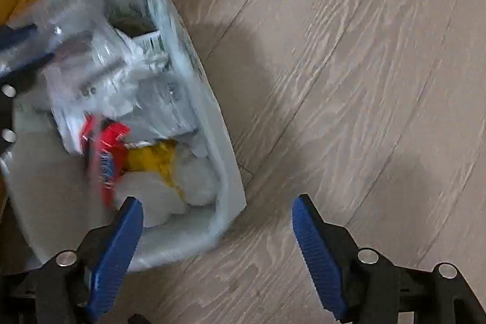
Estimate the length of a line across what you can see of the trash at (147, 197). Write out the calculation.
Actual size ≈ 7.4 cm
Endpoints: (120, 178), (171, 215)
Size in the image = √((171 - 120)² + (215 - 178)²) = 63 px
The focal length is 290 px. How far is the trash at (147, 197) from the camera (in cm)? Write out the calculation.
Distance from the camera = focal length · actual size / size in the image = 290 · 7.4 / 63 = 34.1 cm
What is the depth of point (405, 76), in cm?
33.3
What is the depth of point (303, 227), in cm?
10.5
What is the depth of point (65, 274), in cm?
6.6
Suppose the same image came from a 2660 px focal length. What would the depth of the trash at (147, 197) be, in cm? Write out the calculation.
Distance from the camera = focal length · actual size / size in the image = 2660 · 7.4 / 63 = 312.4 cm
